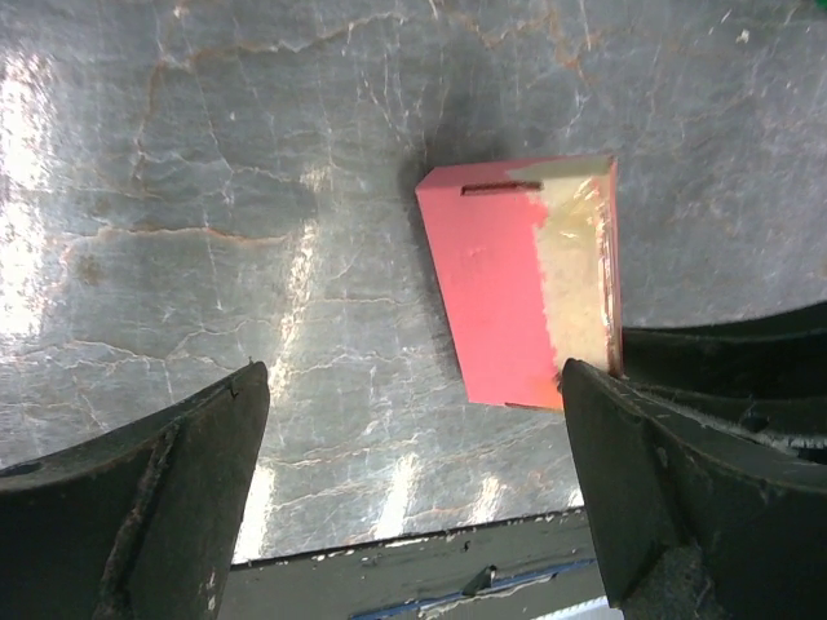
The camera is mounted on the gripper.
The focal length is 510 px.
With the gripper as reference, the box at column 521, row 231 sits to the right.
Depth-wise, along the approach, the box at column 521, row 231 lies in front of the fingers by 7.8 cm.
